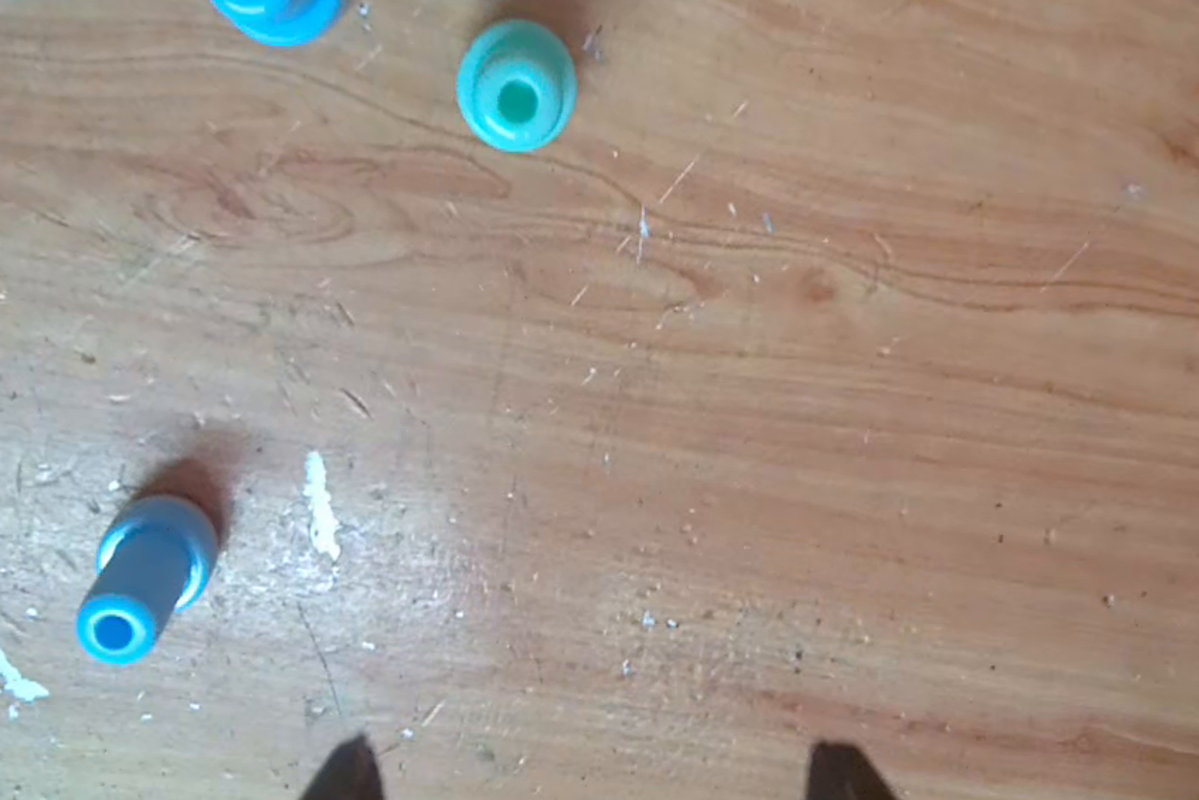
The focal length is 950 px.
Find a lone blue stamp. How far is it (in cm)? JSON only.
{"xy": [145, 573], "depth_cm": 21.2}
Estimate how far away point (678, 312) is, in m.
0.24
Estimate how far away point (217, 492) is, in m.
0.24
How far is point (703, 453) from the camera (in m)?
0.25
